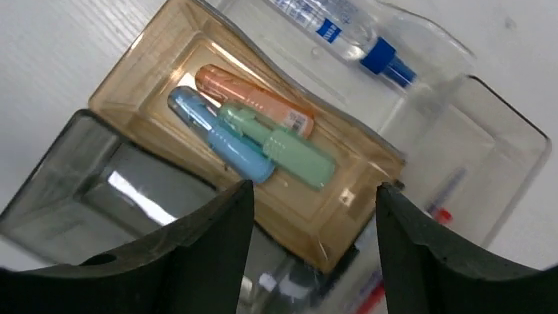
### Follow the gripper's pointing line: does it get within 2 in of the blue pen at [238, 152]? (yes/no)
no

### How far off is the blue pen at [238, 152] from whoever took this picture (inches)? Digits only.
10.3

